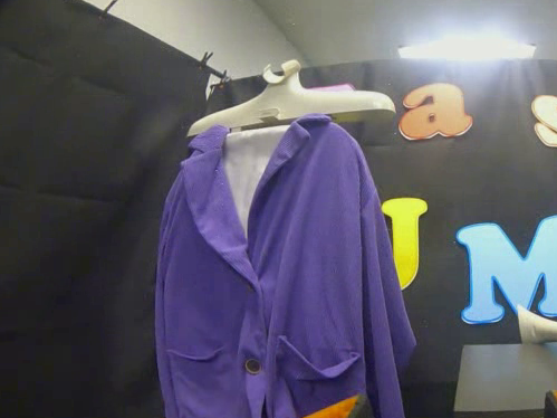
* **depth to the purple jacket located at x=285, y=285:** 458 mm.
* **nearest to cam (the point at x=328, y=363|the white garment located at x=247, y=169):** The point at x=328, y=363.
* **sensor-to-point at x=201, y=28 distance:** 2259 mm.
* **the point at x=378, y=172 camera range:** 1054 mm.
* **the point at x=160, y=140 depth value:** 1340 mm.
